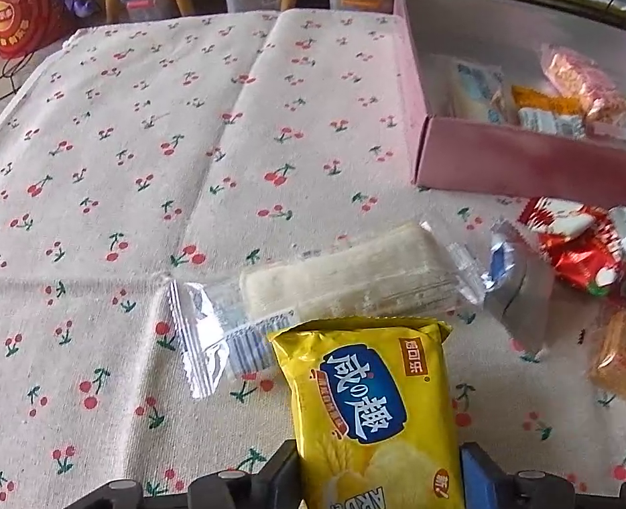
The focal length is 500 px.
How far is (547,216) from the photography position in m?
0.211

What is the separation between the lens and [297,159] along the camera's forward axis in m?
0.273

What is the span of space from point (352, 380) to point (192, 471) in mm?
74

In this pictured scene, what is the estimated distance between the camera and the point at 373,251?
204 mm

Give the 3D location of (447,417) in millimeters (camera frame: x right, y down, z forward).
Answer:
(39, 47, 135)

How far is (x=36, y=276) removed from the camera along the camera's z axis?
0.228 metres

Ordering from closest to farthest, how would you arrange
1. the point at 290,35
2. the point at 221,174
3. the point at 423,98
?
the point at 423,98 < the point at 221,174 < the point at 290,35

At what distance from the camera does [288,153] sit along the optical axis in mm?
276

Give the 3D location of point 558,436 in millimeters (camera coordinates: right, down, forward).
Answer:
(96, 69, 168)

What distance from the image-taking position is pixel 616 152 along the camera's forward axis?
0.723ft

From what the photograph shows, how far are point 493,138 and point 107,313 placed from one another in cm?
19.7

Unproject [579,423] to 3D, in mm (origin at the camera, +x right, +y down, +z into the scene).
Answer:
(107, 66, 171)

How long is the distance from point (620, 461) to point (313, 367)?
0.131m

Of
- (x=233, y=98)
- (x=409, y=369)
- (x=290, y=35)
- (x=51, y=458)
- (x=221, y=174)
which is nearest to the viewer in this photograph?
(x=409, y=369)

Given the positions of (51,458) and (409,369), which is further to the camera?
(51,458)

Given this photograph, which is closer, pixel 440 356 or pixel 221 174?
pixel 440 356

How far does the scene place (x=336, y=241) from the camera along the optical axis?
0.233 meters

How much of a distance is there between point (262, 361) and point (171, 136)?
0.559ft

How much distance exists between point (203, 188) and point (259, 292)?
86mm

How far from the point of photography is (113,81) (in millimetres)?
345

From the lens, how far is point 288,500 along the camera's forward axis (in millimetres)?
110

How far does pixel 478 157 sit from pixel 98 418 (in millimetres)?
210
